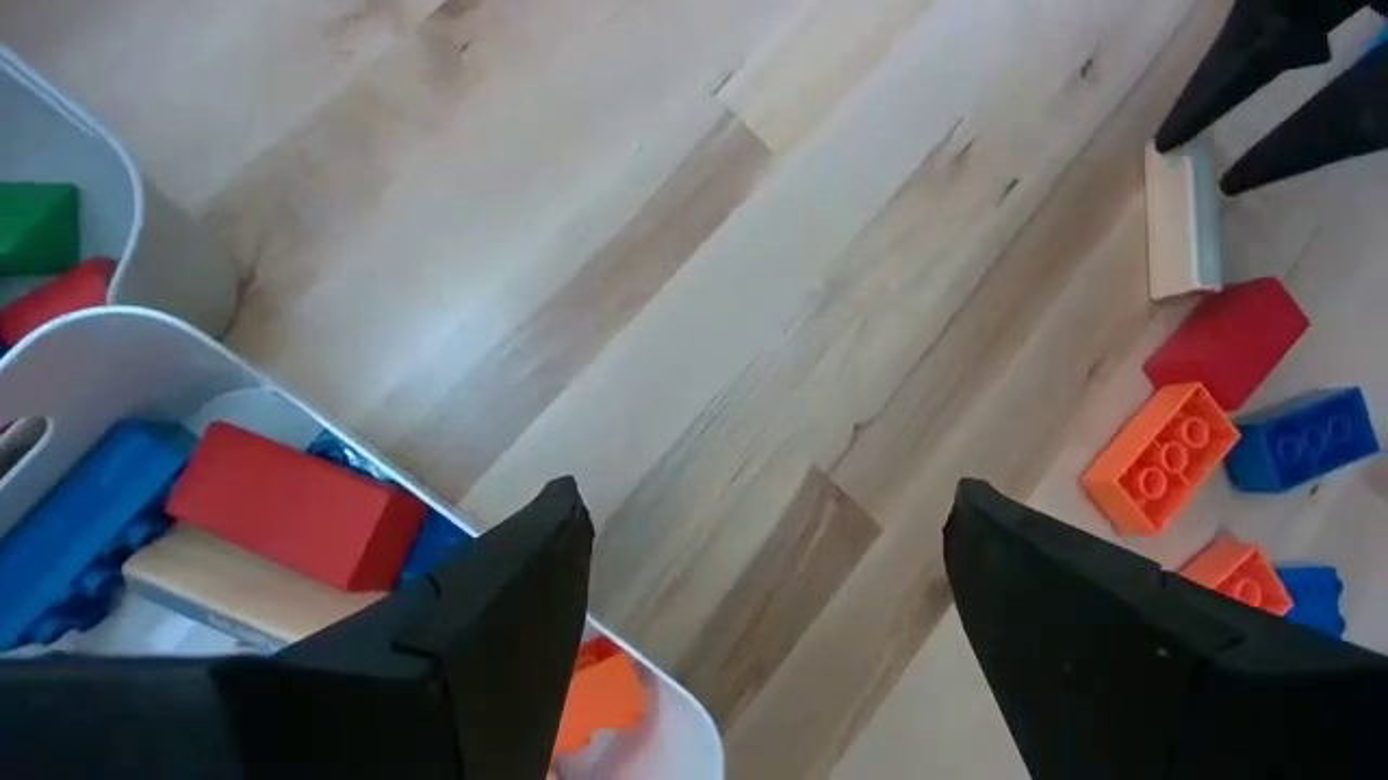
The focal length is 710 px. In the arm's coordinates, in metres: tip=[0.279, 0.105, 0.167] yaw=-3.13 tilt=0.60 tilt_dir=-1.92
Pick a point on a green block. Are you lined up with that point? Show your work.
Green block: at (33, 224)
Where the gripper would land if it went straight down: (631, 532)
Error right in the image ≈ -0.183 m
Error up in the image ≈ 0.088 m
Image right, in the arm's axes = (cos(yaw), sin(yaw)) = (cos(-3.13), sin(-3.13)) = (-1.000, -0.012)
Image up, in the arm's axes = (-sin(yaw), cos(yaw)) = (0.012, -1.000)
Move = error right × image right + error up × image up = -0.183 × (-1.000, -0.012) + 0.088 × (0.012, -1.000) = (0.184, -0.086) m
New position = tip + move = (0.279, 0.105) + (0.184, -0.086) = (0.463, 0.019) m
Length of the move = √(0.184² + (-0.086)²) = 0.203 m
Lined up (within 0.02 m)? 0.203 ≥ 0.02, so no
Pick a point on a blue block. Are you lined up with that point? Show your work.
Blue block: at (90, 540)
Where the gripper would land if it went straight down: (631, 532)
Error right in the image ≈ -0.154 m
Error up in the image ≈ -0.003 m
Image right, in the arm's axes = (cos(yaw), sin(yaw)) = (cos(-3.13), sin(-3.13)) = (-1.000, -0.012)
Image up, in the arm's axes = (-sin(yaw), cos(yaw)) = (0.012, -1.000)
Move = error right × image right + error up × image up = -0.154 × (-1.000, -0.012) + (-0.003) × (0.012, -1.000) = (0.154, 0.005) m
New position = tip + move = (0.279, 0.105) + (0.154, 0.005) = (0.433, 0.110) m
Length of the move = √(0.154² + 0.005²) = 0.154 m
Lined up (within 0.02 m)? 0.154 ≥ 0.02, so no
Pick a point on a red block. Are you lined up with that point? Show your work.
Red block: at (293, 503)
Where the gripper would land if it went straight down: (631, 532)
Error right in the image ≈ -0.101 m
Error up in the image ≈ 0.007 m
Image right, in the arm's axes = (cos(yaw), sin(yaw)) = (cos(-3.13), sin(-3.13)) = (-1.000, -0.012)
Image up, in the arm's axes = (-sin(yaw), cos(yaw)) = (0.012, -1.000)
Move = error right × image right + error up × image up = -0.101 × (-1.000, -0.012) + 0.007 × (0.012, -1.000) = (0.101, -0.006) m
New position = tip + move = (0.279, 0.105) + (0.101, -0.006) = (0.380, 0.099) m
Length of the move = √(0.101² + (-0.006)²) = 0.101 m
Lined up (within 0.02 m)? 0.101 ≥ 0.02, so no
